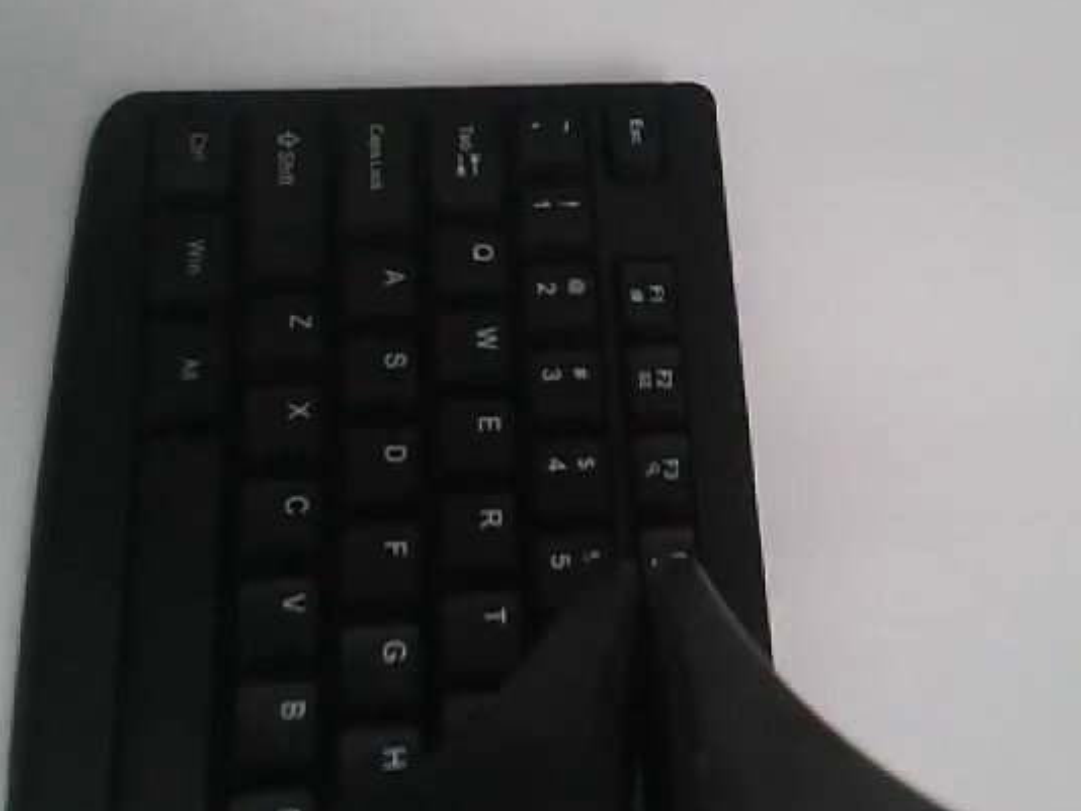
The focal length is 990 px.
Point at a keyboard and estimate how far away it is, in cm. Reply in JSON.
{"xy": [387, 468], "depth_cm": 20.5}
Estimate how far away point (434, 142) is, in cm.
22.5
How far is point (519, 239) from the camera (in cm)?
22.2
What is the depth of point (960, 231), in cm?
25.3
